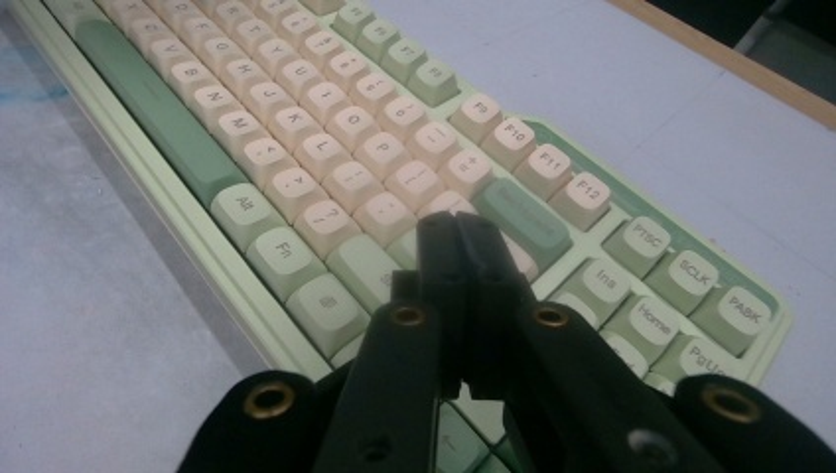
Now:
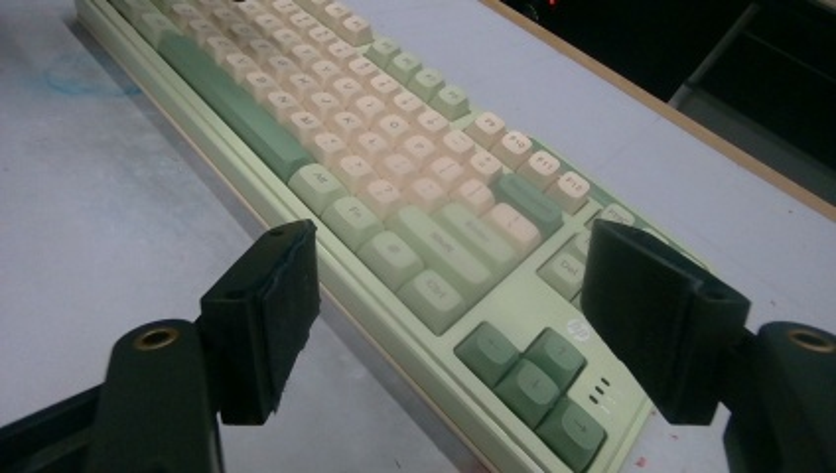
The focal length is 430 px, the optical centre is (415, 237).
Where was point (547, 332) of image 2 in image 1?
hidden
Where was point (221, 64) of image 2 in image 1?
[147, 54]
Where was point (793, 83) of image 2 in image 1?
out of view
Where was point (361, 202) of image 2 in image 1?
[297, 233]
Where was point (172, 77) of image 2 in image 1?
[88, 76]
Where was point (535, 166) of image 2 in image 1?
[536, 166]
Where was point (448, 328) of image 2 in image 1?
hidden
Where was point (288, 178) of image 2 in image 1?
[209, 204]
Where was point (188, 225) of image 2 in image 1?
[98, 265]
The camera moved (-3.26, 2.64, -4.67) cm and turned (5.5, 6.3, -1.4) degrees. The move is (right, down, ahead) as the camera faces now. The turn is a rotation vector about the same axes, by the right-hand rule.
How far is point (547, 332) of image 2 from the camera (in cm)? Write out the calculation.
Same point in image 1: hidden, so can't triangulate
Depth: about 16.7 cm
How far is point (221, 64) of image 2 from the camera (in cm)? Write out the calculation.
Same point in image 1: (147, 54)
Lens distortion: small
With the camera's turn undone = (147, 54) rotated by (-5.5, -6.3, 1.4) degrees = (93, 82)
Disparity in x = 93 - 221 = -128 px
Pixels from centre = 93 - 415 = -322 px
Depth = (focal length * move right - pixels from centre * move ahead) / disparity = (430 * (-3.26) - (-322) * (-4.67)) / (-128) = (-1401.8 - 1503.74) / (-128) = -2905.54 / (-128) = 22.7 cm
